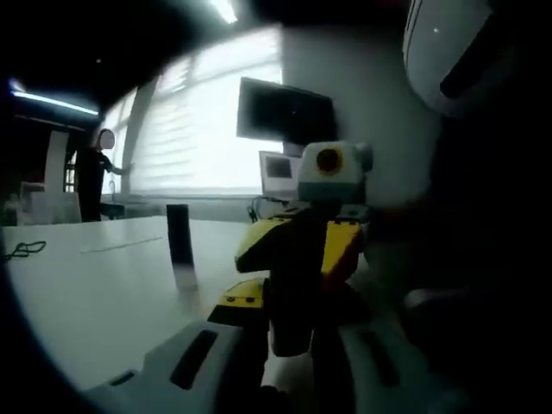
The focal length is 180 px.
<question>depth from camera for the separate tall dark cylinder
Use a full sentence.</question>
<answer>The z-distance from the camera to the separate tall dark cylinder is 0.21 meters.</answer>
